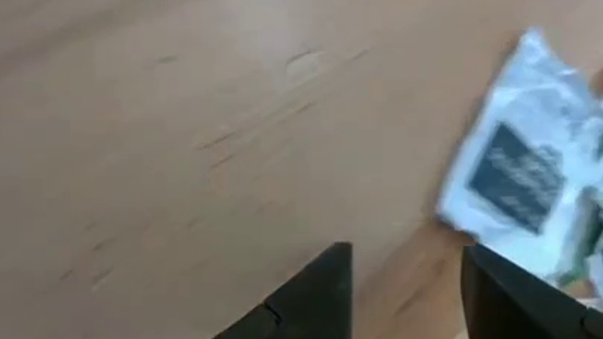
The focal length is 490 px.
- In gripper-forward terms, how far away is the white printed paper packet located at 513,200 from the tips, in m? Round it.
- 0.03 metres
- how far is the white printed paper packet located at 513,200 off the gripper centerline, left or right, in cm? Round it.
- right: 3 centimetres
